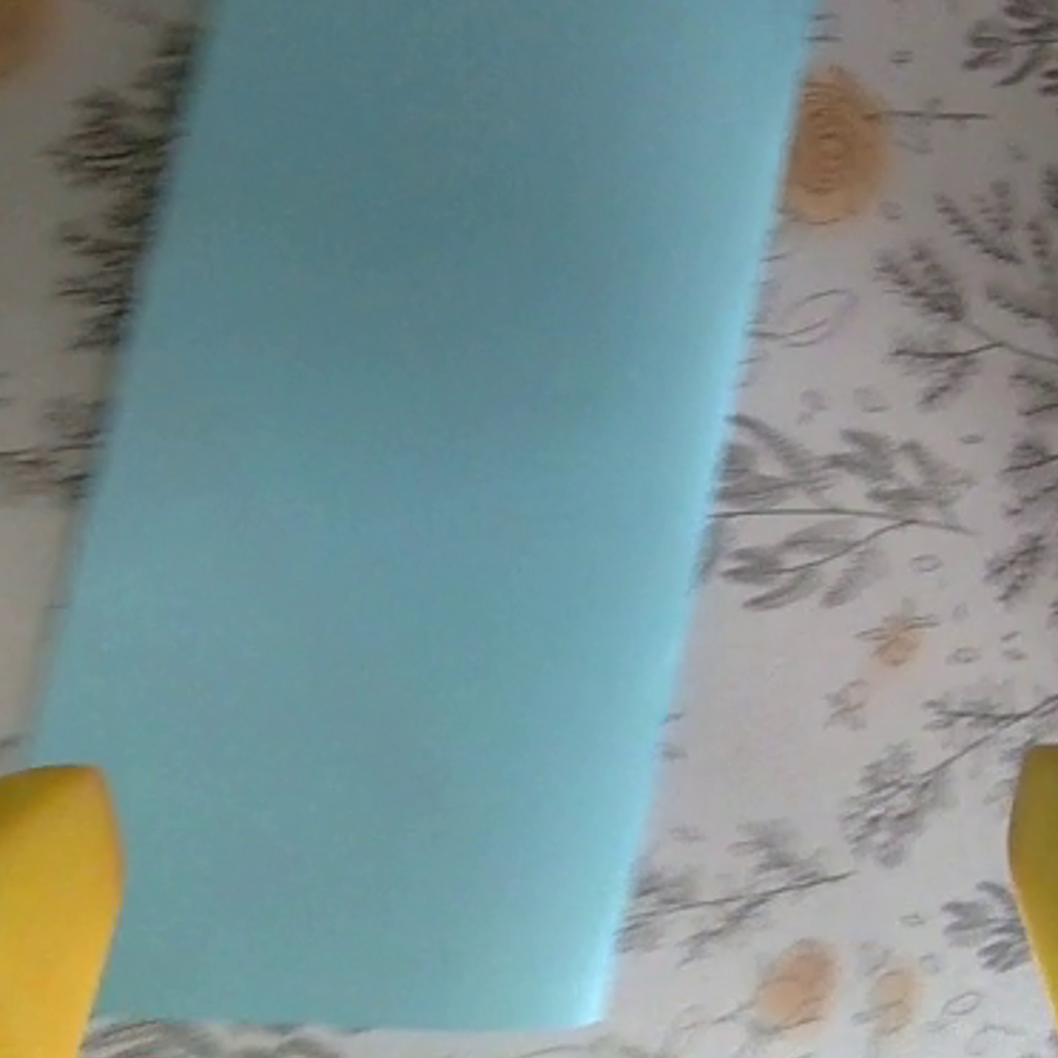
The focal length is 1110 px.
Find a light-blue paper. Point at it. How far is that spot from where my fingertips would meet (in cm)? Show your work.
Where the fingertips would meet: at (562, 811), depth ≈ 9.4 cm
Light-blue paper: at (376, 615), depth ≈ 17.3 cm
Forward = object depth − fingertip depth = 17.3 − 9.4 = 7.9 cm
Right of the fingertips ≈ -2.7 cm
Down from the fingertips ≈ -0.2 cm
Straight-line distance = √(forward² + right² + down²) = √(7.9² + (-2.7)² + (-0.2)²) = 8.4 cm
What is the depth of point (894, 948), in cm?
22.6
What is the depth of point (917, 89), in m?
0.22
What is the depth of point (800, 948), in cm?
21.5
